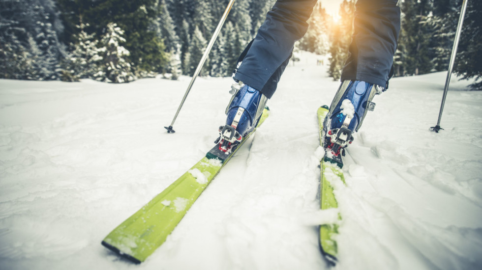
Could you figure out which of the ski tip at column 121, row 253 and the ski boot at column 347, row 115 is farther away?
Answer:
the ski boot
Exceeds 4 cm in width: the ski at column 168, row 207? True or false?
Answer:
true
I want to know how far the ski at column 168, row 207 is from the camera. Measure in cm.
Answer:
roughly 70.8 cm
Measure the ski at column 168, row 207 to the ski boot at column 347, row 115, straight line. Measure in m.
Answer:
roughly 0.806 m
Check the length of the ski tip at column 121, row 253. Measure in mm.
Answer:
roughly 110 mm
